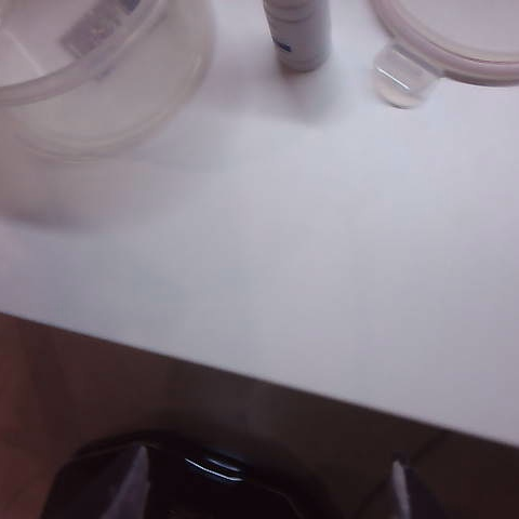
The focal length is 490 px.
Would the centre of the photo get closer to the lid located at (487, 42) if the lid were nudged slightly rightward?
no
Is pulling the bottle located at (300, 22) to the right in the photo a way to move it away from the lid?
no
